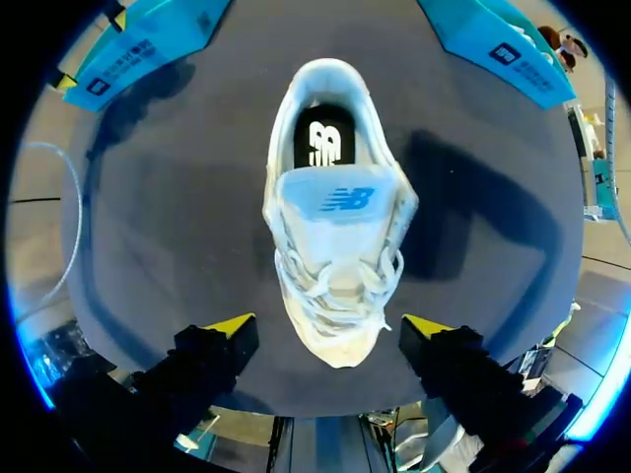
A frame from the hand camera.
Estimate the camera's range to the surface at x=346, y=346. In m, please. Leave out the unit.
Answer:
0.179
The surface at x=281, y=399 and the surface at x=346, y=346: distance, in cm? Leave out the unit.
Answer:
19.9
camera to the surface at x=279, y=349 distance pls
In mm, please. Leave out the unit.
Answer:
246
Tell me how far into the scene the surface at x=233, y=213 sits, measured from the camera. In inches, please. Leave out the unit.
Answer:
8.7
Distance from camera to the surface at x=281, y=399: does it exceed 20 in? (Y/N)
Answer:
N
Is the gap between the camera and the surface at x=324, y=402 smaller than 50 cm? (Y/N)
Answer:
Y
